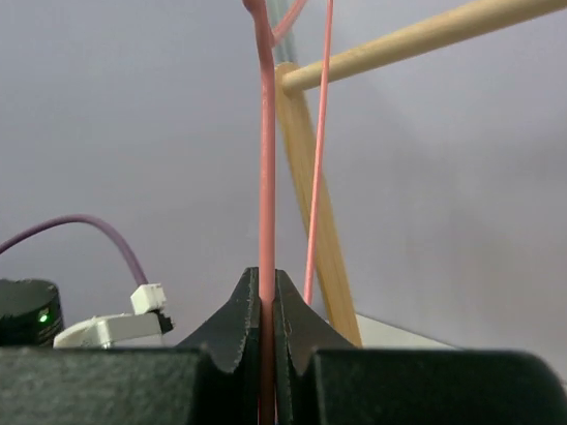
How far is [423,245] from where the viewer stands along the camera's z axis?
32.28 inches

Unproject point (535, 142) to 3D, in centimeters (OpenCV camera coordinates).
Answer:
(37.0, -10.3, 60.6)

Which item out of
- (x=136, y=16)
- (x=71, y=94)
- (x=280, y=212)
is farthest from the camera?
(x=280, y=212)

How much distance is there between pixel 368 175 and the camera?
88.0 cm

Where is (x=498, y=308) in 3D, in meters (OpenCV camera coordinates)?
(0.387, 0.174, 0.731)

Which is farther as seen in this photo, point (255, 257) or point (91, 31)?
point (255, 257)

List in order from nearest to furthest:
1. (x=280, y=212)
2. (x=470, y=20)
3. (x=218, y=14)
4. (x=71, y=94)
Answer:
(x=470, y=20) → (x=71, y=94) → (x=218, y=14) → (x=280, y=212)

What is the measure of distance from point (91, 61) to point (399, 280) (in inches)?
29.84

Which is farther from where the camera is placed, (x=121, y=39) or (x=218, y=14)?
(x=218, y=14)

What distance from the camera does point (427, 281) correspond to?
840mm

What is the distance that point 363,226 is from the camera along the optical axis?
0.939 metres

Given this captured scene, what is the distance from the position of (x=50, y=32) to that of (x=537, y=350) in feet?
3.275

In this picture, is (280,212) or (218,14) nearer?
(218,14)

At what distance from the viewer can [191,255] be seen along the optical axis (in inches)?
33.84

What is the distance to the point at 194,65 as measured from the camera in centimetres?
83.8

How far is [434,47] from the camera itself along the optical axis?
37.8cm

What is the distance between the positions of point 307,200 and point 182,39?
469 mm

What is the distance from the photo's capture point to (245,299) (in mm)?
110

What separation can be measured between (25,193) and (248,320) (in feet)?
2.386

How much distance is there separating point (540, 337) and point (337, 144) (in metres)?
0.537

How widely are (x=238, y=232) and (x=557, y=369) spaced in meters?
0.652

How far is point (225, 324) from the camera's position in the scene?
9.1cm

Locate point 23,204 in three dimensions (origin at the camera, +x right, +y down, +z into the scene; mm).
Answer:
(-445, -14, 674)
